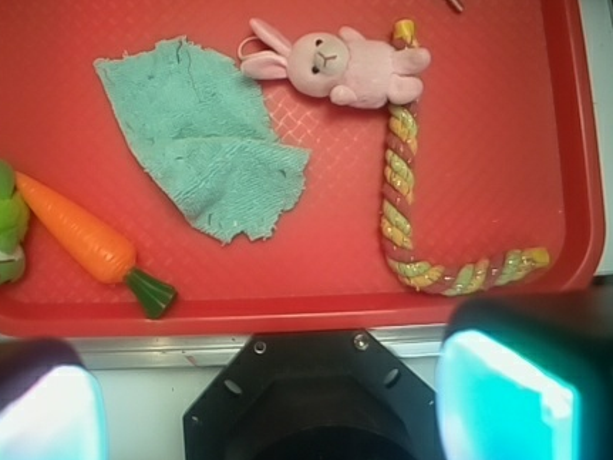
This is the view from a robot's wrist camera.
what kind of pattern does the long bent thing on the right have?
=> twisted, multicoloured strands
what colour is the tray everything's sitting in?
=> red
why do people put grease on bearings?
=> it cuts down friction and wear so the parts turn smoothly.
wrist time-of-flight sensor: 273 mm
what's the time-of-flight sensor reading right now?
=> 273 mm
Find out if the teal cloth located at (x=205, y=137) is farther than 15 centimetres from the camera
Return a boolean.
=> True
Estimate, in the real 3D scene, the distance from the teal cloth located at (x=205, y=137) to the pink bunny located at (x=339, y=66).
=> 9 centimetres
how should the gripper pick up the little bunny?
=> gently, around its body
